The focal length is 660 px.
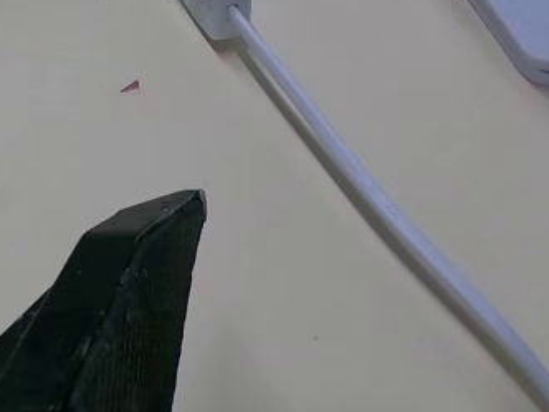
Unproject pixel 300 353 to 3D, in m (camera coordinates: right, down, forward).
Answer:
(0.007, 0.037, 0.170)

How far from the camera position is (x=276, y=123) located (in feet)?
0.698

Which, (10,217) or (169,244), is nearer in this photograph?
(169,244)

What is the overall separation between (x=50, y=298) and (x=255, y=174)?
0.430ft

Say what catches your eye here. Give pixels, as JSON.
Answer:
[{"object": "cord", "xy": [381, 207]}]

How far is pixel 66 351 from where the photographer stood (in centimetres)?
6.5

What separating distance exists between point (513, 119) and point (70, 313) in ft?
0.649

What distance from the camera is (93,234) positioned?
8.3 cm

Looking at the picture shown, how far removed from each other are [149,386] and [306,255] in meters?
0.108

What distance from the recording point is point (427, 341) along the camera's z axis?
0.577 feet

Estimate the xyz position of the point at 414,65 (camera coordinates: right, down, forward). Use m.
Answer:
(0.053, -0.053, 0.239)

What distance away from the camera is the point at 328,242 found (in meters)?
0.190

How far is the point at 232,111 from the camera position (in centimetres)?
21.3

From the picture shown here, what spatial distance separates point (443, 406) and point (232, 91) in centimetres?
11.8

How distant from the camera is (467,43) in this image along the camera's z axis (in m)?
0.251

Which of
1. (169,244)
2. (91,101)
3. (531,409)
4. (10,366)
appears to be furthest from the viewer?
(91,101)

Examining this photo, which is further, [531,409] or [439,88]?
[439,88]

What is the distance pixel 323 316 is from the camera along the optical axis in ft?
0.580
